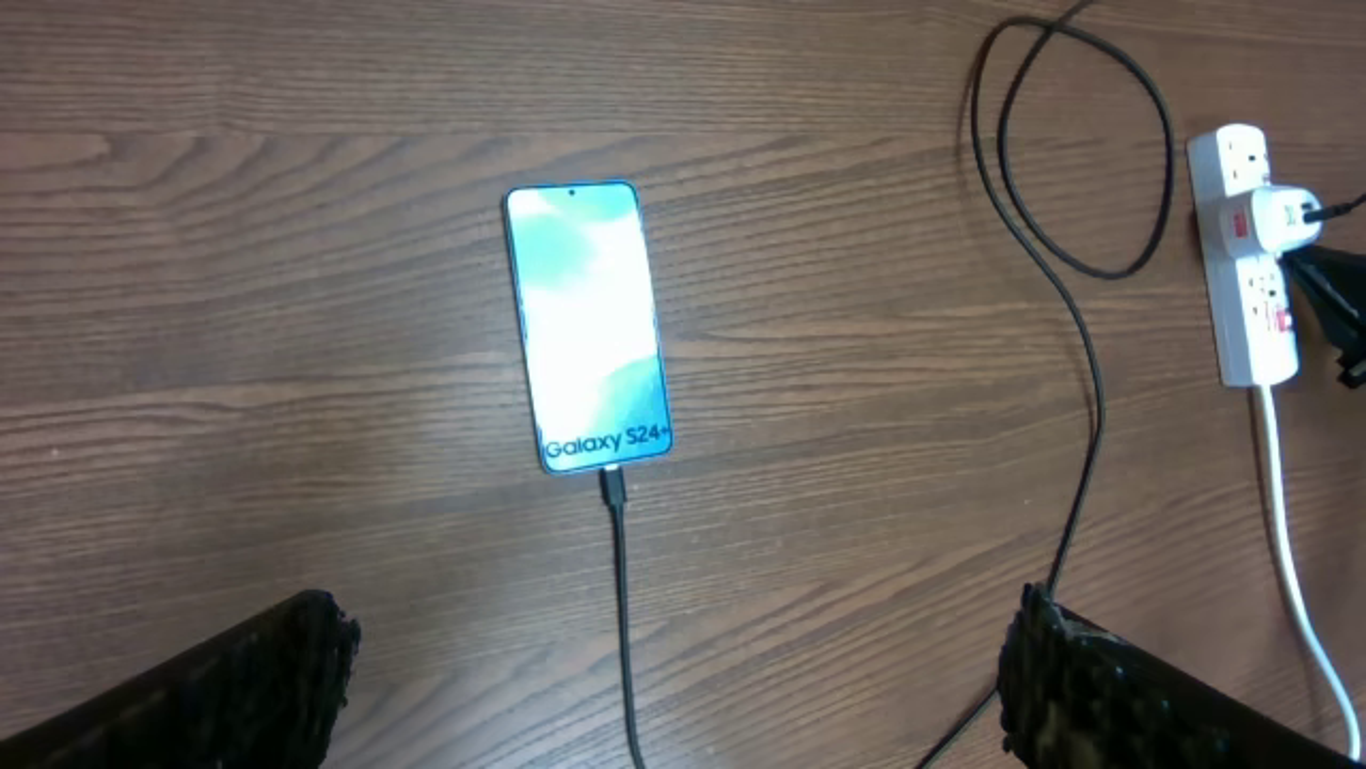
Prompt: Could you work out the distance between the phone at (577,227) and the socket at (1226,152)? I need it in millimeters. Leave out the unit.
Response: 514

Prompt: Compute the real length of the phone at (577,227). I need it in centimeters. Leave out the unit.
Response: 15.6

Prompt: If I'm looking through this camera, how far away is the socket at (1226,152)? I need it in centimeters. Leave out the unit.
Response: 53.6

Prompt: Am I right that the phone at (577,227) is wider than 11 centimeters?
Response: No

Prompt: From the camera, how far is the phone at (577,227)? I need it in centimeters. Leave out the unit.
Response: 38.5

